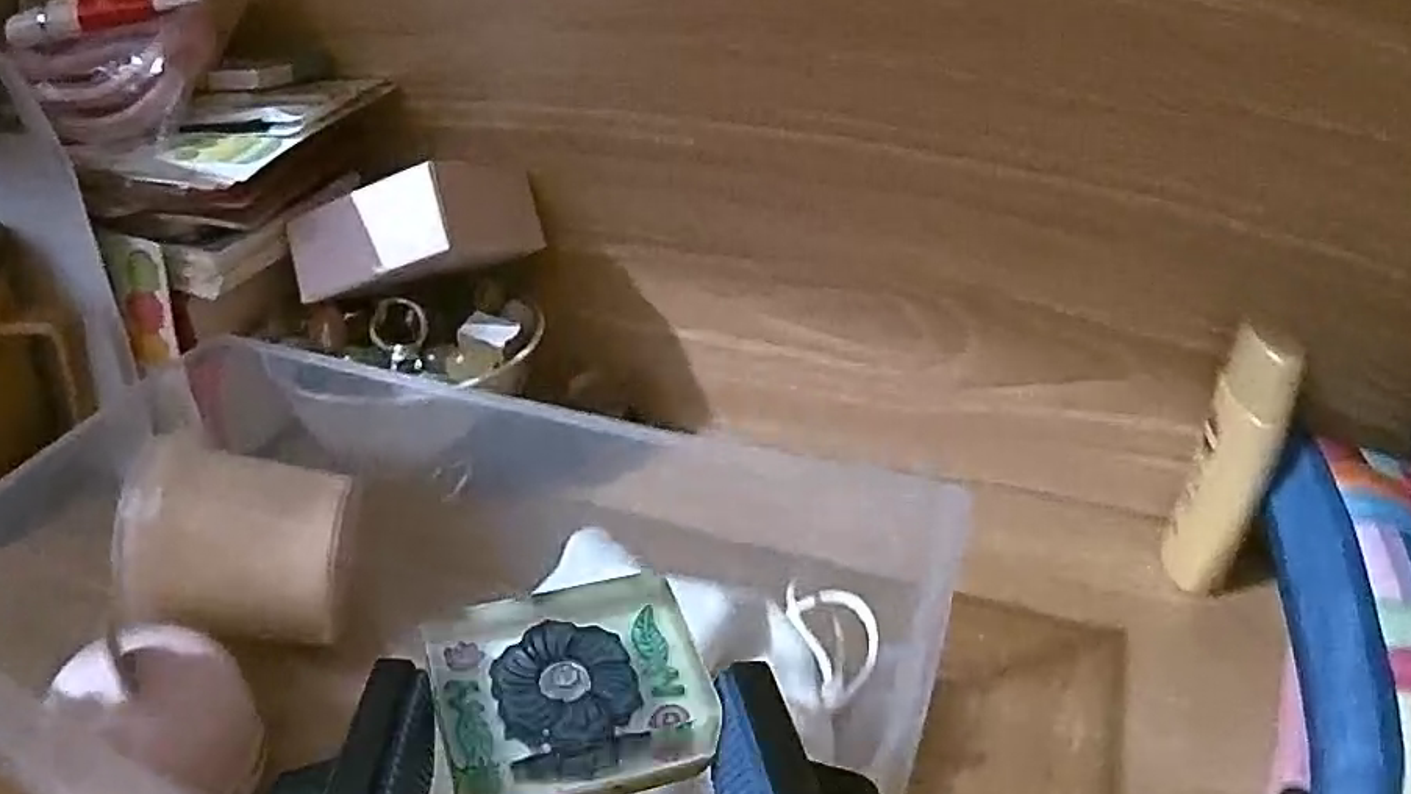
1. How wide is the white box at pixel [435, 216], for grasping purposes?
0.038 metres.
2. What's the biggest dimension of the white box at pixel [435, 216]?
0.097 metres.
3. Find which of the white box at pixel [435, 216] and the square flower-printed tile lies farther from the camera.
The white box.
